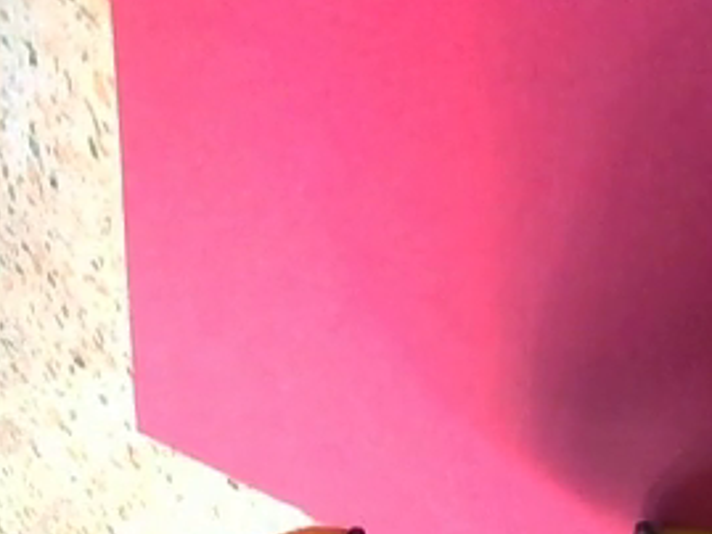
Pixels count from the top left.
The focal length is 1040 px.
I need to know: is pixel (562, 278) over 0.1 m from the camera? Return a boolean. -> false
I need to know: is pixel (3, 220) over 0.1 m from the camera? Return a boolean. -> true
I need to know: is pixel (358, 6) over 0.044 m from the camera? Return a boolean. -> true
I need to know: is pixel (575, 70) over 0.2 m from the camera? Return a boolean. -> false
